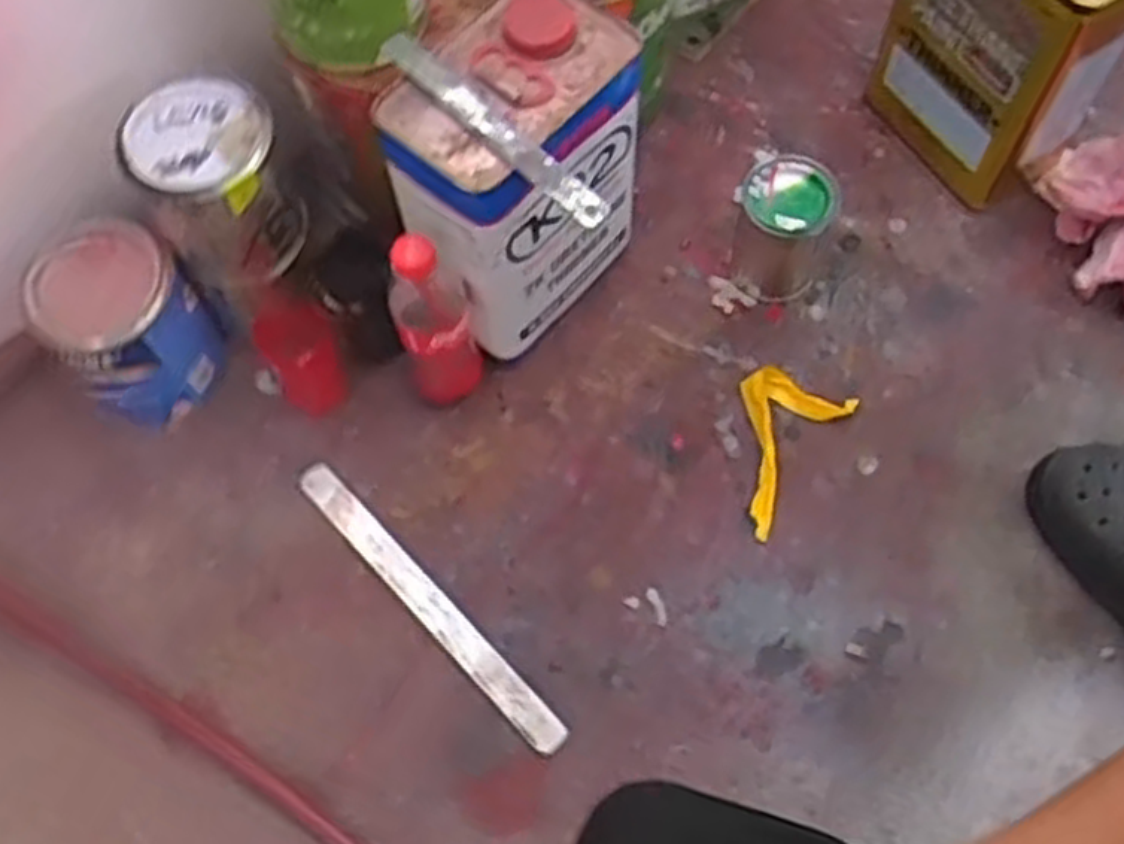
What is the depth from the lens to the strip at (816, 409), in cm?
88.8
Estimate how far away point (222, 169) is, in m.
0.74
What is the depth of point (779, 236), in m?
0.88
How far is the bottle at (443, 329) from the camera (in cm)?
82.3
